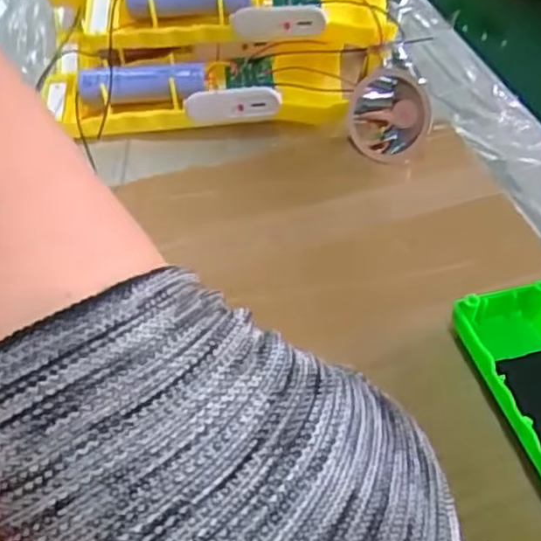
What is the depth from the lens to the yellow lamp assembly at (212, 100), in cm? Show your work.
Edges: (39, 85), (432, 112)
Actual span across the view: about 20.5 cm
Span in the image = sqrt((432 - 39)^2 + (112 - 85)^2) = 394 px
Focal length: about 680 px
Distance = focal length * actual span / span in the image = 680 * 20.5 / 394 = 35.4 cm
